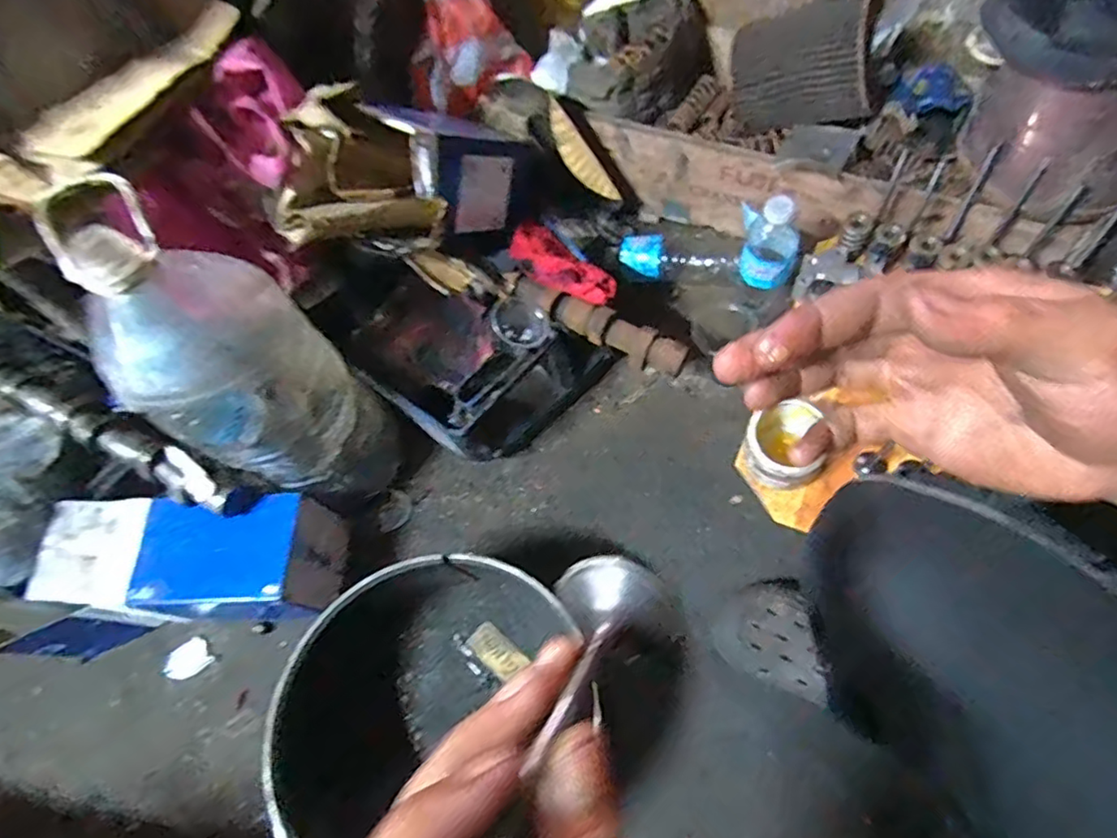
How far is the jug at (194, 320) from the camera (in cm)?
62.4
